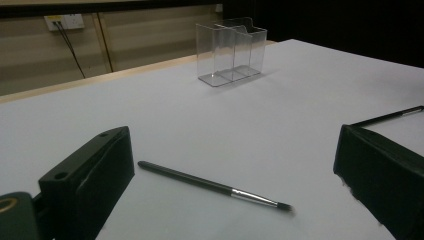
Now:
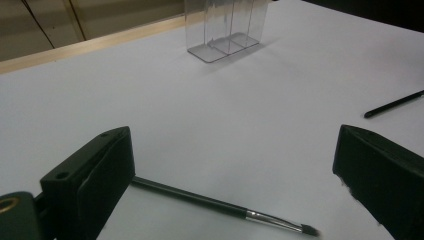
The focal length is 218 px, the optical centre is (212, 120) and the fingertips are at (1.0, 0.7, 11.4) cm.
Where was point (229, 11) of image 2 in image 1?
[232, 51]
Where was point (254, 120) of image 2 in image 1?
[249, 128]
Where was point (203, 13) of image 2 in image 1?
[211, 52]
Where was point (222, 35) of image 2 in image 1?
[227, 67]
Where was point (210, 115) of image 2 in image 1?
[212, 123]
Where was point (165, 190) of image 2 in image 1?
[168, 172]
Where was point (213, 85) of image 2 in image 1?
[217, 103]
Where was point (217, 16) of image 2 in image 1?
[222, 54]
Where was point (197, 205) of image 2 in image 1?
[192, 184]
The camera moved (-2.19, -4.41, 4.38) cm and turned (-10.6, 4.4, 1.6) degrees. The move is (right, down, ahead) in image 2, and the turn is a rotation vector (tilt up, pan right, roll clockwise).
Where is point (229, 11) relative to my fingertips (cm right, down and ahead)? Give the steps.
Match in image 1: (232, 51)
Lens distortion: small
With the camera's turn undone = (232, 51) rotated by (10.6, -4.4, -1.6) degrees = (213, 3)
Disparity in x = 213 - 229 = -16 px
Pixels from centre = 213 - 212 = 1 px
Depth = (focal length * move right - pixels from centre * move ahead) / disparity = (218 * (-2.19) - 1 * 4.38) / (-16) = (-477.42 - 4.38) / (-16) = -481.8 / (-16) = 30.1 cm
Right of the camera: about 2.4 cm
Down from the camera: about -15.2 cm
Offset = (right, down, depth) - fingertips = (2.4, -15.2, 30.1) - (1.0, 0.7, 11.4) = (1.4, -15.9, 18.7) cm
Would closing now pinch that exact spot? no
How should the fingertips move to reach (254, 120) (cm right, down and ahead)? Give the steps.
Match in image 1: (249, 128)
Lens distortion: small
With the camera's turn undone = (249, 128) rotated by (10.6, -4.4, -1.6) degrees = (232, 87)
Disparity in y = 87 - 120 = -33 px
Pixels from centre = 87 - 120 = -33 px
Depth = (focal length * move down - pixels from centre * move ahead) / disparity = (218 * (-4.41) - (-33) * 4.38) / (-33) = (-961.38 - (-144.54)) / (-33) = -816.84 / (-33) = 24.8 cm
Right of the camera = (x - centre x) * depth / focal length = (254 - 212) * 24.8 / 218 = 4.8 cm
Down from the camera = (y - centre y) * depth / focal length = (120 - 120) * 24.8 / 218 = 0.0 cm
Offset = (right, down, depth) - fingertips = (4.8, 0.0, 24.8) - (1.0, 0.7, 11.4) = (3.8, -0.7, 13.4) cm
Would closing now pinch that exact spot? no
